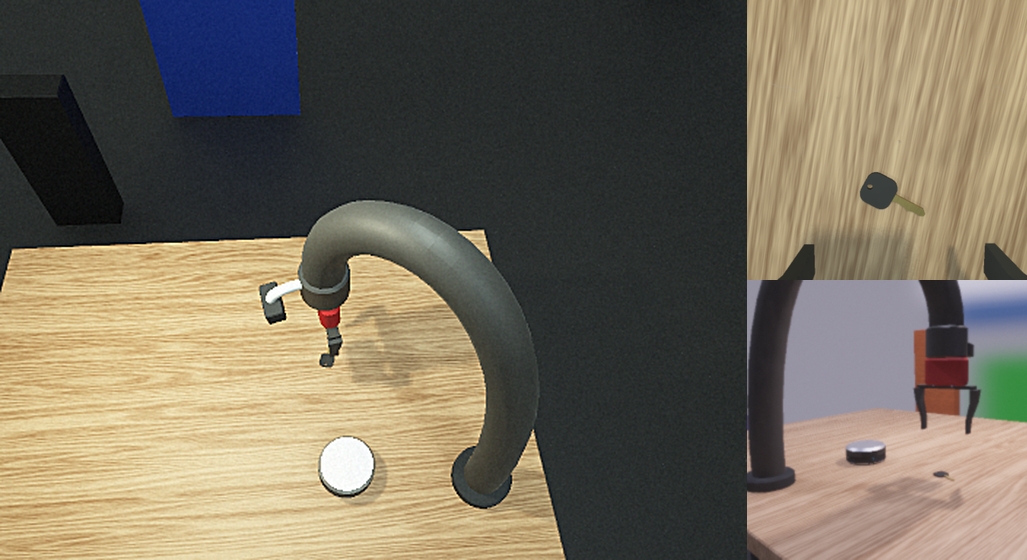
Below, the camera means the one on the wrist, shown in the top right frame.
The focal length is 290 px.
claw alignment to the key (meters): left by 0.005; up by 0.004
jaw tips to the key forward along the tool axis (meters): 0.079
